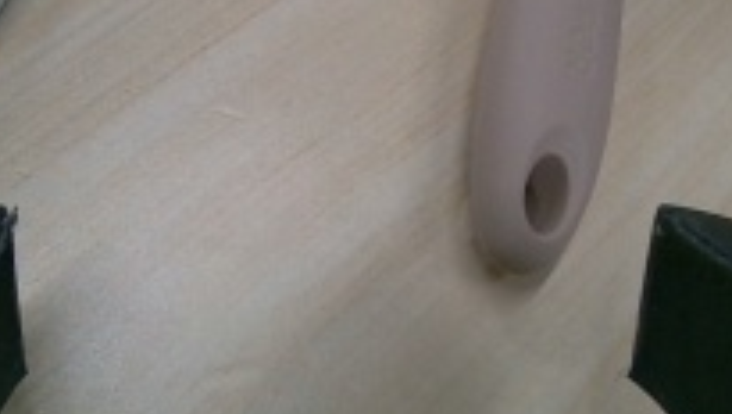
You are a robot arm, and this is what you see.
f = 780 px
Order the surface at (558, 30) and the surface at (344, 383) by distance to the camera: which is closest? the surface at (344, 383)
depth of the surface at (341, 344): 12.1cm
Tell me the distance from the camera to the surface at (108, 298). 11.3cm
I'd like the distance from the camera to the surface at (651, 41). 16.4cm
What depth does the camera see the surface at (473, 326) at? 12.8cm
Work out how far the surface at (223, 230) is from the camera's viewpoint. 12.3cm
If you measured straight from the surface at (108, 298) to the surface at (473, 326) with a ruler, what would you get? 5.8cm
